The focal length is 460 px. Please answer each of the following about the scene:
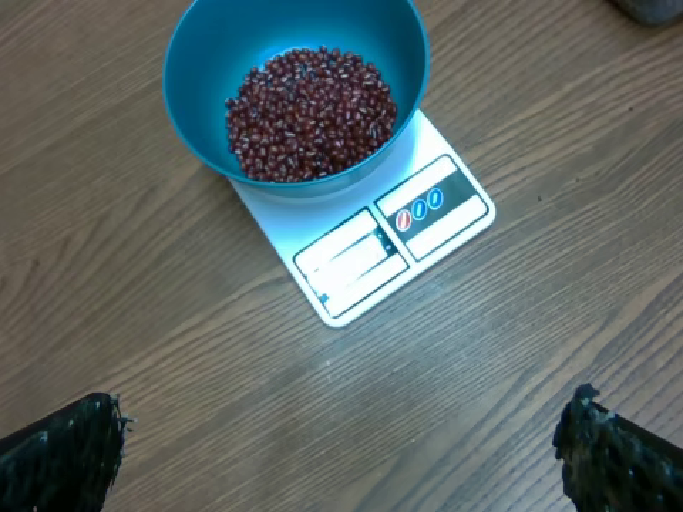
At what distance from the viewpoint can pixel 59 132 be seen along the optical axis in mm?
419

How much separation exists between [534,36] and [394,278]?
9.65 inches

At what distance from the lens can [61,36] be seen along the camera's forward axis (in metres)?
0.446

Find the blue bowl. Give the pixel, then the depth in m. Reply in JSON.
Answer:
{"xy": [197, 57], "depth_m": 0.317}

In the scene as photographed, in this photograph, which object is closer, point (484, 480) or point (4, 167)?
point (484, 480)

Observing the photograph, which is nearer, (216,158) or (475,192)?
(216,158)

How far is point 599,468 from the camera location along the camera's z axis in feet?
0.275

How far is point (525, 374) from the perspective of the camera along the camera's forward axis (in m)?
0.326

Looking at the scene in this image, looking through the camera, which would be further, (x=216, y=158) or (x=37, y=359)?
(x=37, y=359)

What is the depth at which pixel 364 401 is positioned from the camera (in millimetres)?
334

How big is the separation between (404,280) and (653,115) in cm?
24.1

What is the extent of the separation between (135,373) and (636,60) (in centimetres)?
47.4

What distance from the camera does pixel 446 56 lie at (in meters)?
0.394

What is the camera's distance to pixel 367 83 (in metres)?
0.345

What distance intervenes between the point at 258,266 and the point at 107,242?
0.433ft

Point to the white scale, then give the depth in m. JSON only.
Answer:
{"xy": [379, 249], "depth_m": 0.341}

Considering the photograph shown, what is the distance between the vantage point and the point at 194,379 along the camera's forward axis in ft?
1.150

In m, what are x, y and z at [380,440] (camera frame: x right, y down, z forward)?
(0.028, 0.131, 0.327)

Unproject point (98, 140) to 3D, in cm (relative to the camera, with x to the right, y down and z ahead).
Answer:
(-21.6, -10.3, 41.2)
